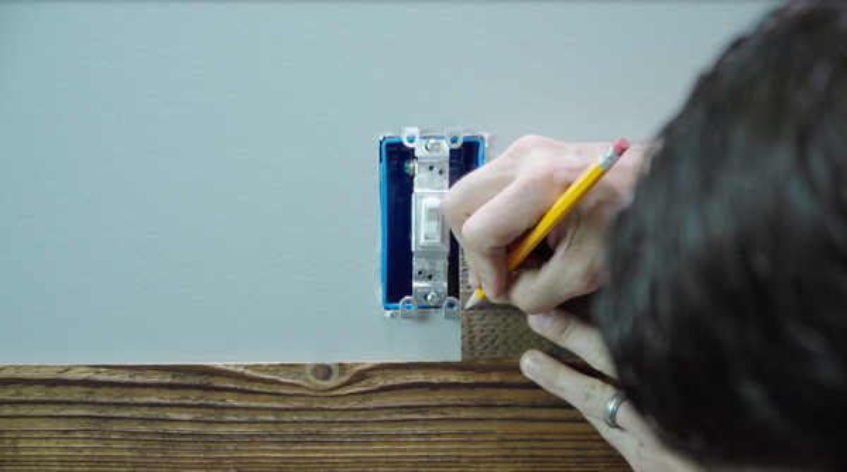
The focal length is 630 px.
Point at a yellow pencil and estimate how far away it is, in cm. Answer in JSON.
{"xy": [559, 211], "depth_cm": 29.4}
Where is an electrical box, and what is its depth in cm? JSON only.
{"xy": [422, 219], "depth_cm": 36.2}
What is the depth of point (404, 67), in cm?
37.8
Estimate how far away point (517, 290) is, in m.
0.337
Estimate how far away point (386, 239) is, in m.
0.374
